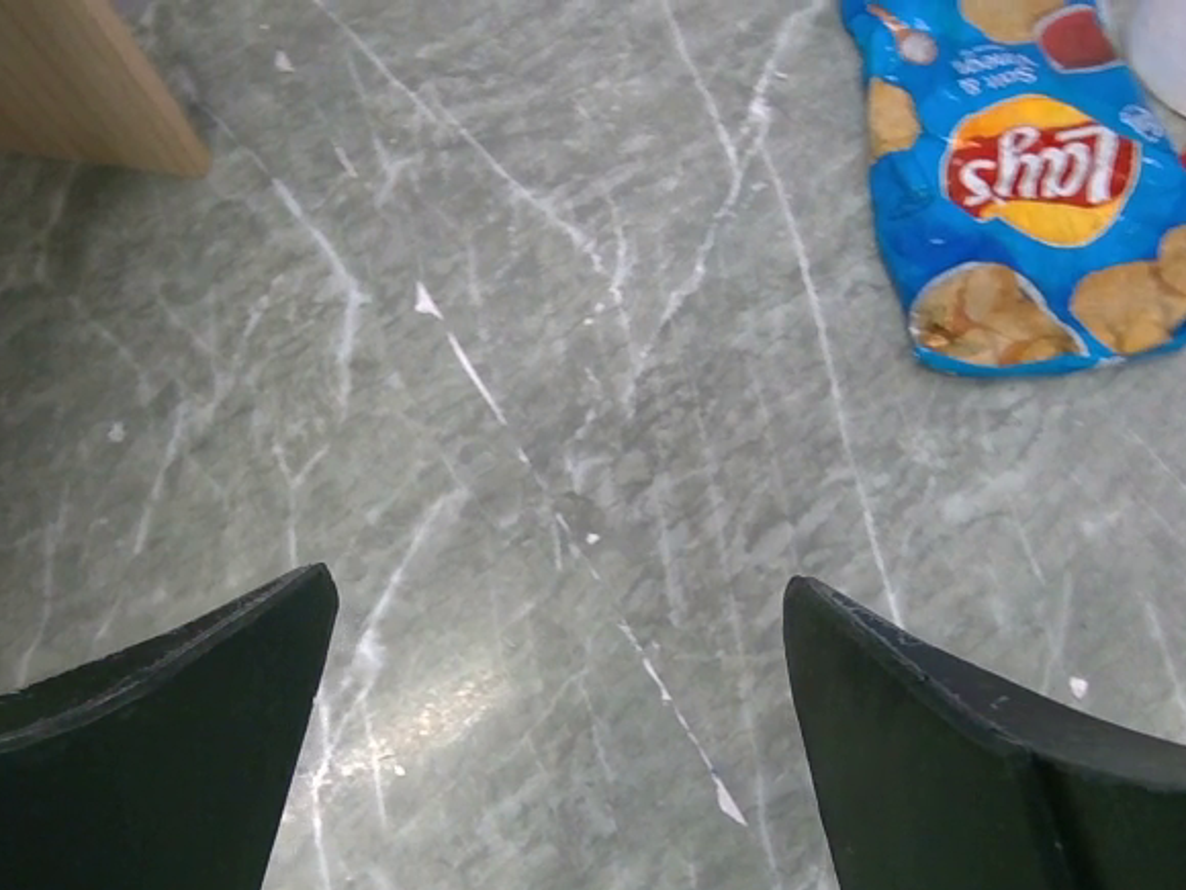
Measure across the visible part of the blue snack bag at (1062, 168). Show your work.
Actual span ~ 16.4 cm
Edges: (873, 198), (1174, 152)
Apparent span = sqrt((1174 - 873)**2 + (198 - 152)**2) = 304 px
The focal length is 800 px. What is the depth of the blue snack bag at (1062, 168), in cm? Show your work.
Depth = focal length * actual span / apparent span = 800 * 16.4 / 304 = 43.2 cm
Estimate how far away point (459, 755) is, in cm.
37.3
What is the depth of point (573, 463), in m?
0.415
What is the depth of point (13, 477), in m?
0.414
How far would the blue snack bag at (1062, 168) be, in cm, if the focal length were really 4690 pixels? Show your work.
Depth = focal length * actual span / apparent span = 4690 * 16.4 / 304 = 253.0 cm
